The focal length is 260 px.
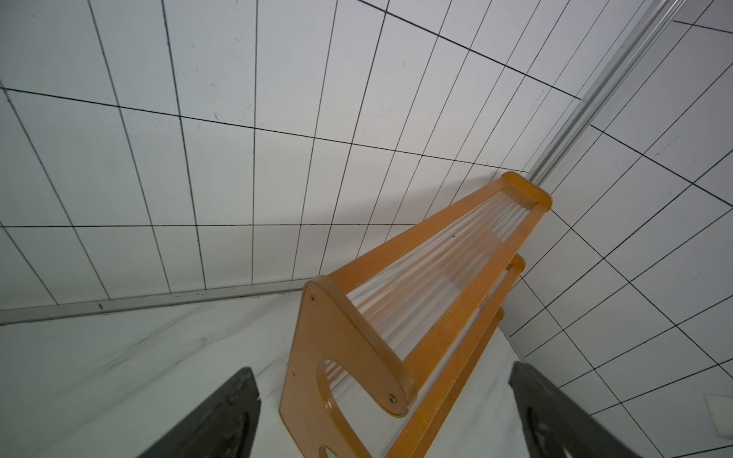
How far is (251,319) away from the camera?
17.83 inches

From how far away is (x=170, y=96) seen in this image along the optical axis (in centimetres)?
27.9

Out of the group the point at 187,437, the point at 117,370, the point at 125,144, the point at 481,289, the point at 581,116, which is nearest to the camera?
the point at 187,437

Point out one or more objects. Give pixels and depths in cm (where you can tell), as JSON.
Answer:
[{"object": "clear ribbed board", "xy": [436, 270]}, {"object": "metal corner post", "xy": [595, 99], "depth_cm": 50.7}, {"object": "orange-brown wooden shelf", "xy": [349, 349], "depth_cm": 18.4}, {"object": "white marbled tabletop", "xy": [138, 376], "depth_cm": 35.2}]

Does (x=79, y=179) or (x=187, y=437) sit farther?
(x=79, y=179)

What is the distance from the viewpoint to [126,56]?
248mm

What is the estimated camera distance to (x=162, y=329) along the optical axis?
1.311 feet

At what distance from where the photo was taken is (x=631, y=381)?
1.535 feet

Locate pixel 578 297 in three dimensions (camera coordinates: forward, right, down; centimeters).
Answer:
(54.1, 41.8, 13.3)

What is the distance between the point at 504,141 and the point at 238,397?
573 millimetres

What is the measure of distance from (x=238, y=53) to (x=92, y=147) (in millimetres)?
190

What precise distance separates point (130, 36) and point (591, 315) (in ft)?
2.594

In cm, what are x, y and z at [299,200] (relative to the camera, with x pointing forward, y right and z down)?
(43.2, -13.4, -4.6)

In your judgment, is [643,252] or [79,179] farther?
[643,252]

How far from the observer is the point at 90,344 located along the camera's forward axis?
35.8 centimetres

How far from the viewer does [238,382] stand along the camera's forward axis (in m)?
0.086

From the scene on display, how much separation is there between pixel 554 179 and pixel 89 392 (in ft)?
2.825

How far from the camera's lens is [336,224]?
0.500m
